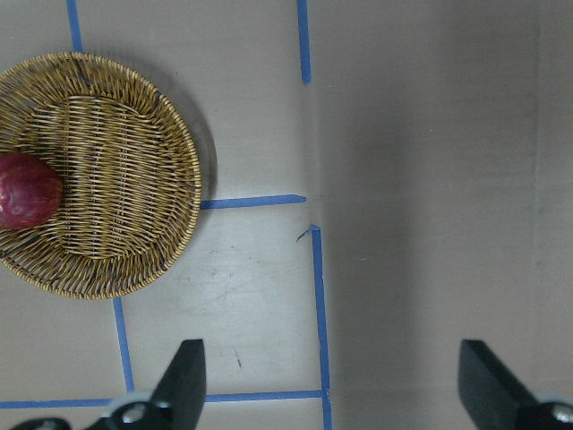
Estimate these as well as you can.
So how far away from us is the spot at pixel (x=396, y=356) in this picture (cm)? Answer: 48.3 cm.
distance camera the spot at pixel (x=232, y=175)
Measure in cm. Answer: 45.3 cm.
The spot at pixel (x=64, y=352) is less than 20 cm from camera, true? Return a boolean. Answer: False
What depth does the camera see the spot at pixel (x=502, y=282) at (cm)? Answer: 46.3 cm.
